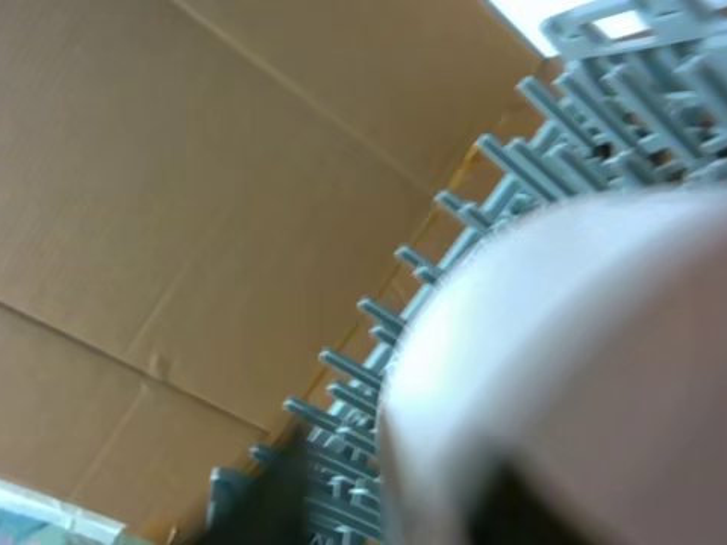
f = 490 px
> What depth does the camera see the spot at pixel (28, 456) at in cm? Answer in a sentence.
The camera is 61 cm from the spot at pixel (28, 456).
> Okay, the spot at pixel (470, 132) versus the spot at pixel (580, 26): which one's closer to the camera? Tell me briefly.
Closer: the spot at pixel (580, 26)
> Estimate the real-world distance between the spot at pixel (173, 146) and the spot at pixel (470, 132). (in cm) Tell me briefly.
About 35 cm.
> What depth would a depth sensor at the camera report for the spot at pixel (46, 21) in cm? Tell me briefly.
About 50 cm.
